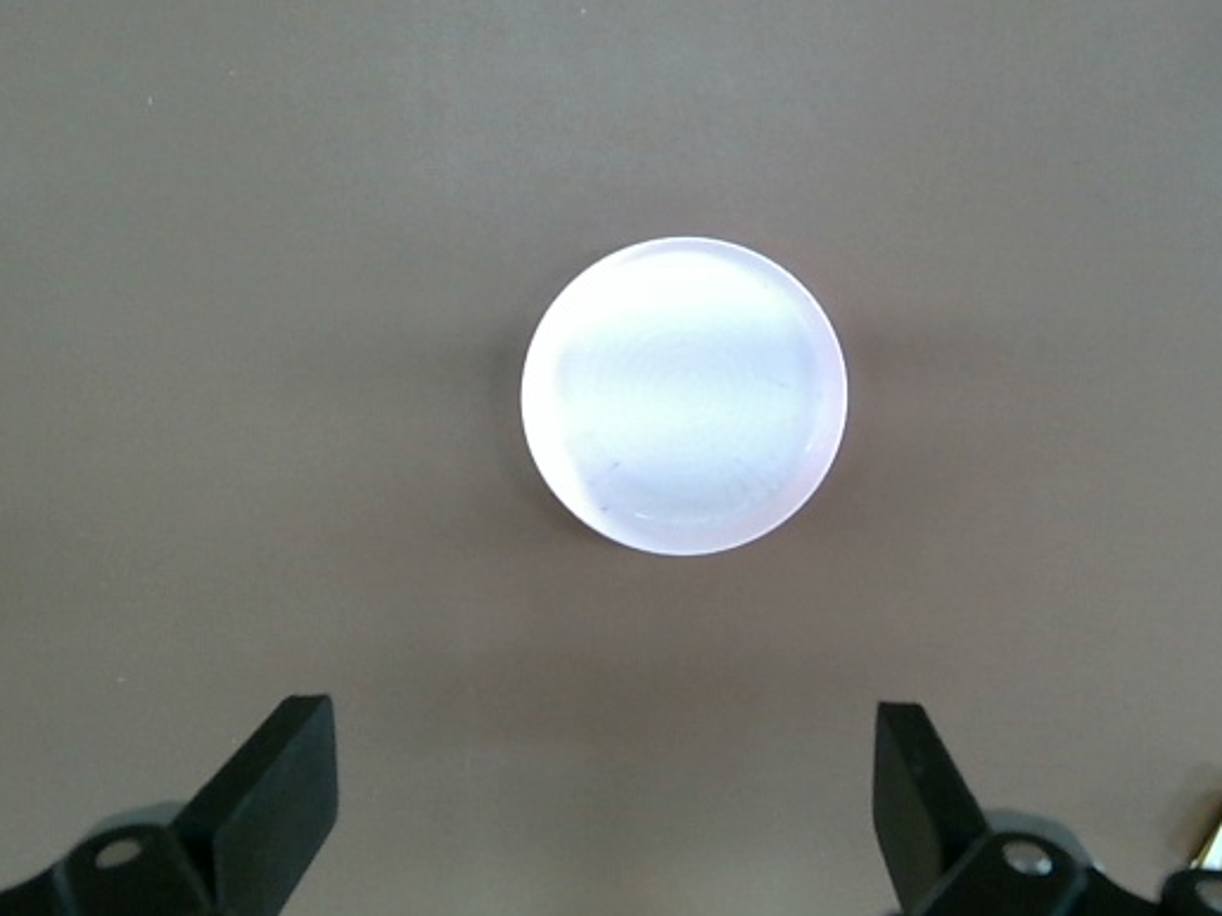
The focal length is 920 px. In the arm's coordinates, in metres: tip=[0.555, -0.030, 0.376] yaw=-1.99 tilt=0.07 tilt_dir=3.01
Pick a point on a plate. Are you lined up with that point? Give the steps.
Plate: pixel (682, 376)
Where the gripper would land: (636, 375)
Gap right in the picture ≈ 0.026 m
Gap up in the picture ≈ 0.000 m
Picture right, in the arm's axes = (cos(yaw), sin(yaw)) = (cos(-1.99), sin(-1.99)) = (-0.407, -0.913)
Picture up, in the arm's axes = (-sin(yaw), cos(yaw)) = (0.913, -0.407)
Move = gap right × picture right + gap up × picture up = 0.026 × (-0.407, -0.913) + 0.000 × (0.913, -0.407) = (-0.011, -0.024) m
Goal = tip + move = (0.555, -0.030) + (-0.011, -0.024) = (0.544, -0.054) m
Distance to move = √((-0.011)² + (-0.024)²) = 0.026 m
Lined up (within 0.02 m)? 0.026 ≥ 0.02, so no
